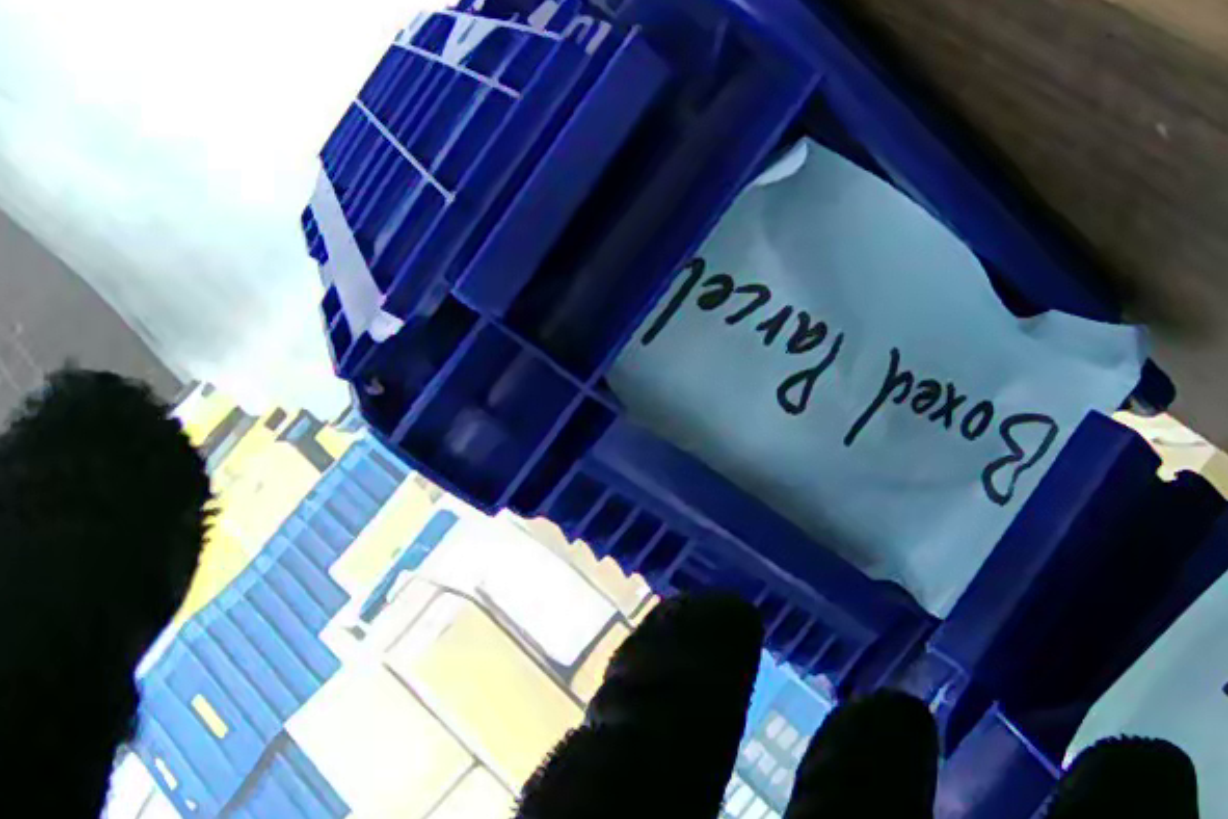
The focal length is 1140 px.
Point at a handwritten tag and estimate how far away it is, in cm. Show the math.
Pixel: (838, 364)
Edge pixels: (783, 510), (960, 241)
Size in pixels = √((960 - 783)² + (510 - 241)²) = 322 px
Actual size ≈ 8.5 cm
Depth = focal length × actual size / size in pixels = 1140 × 8.5 / 322 = 30.1 cm
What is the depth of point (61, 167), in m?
0.74
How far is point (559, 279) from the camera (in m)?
0.25
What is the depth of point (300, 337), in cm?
66.6
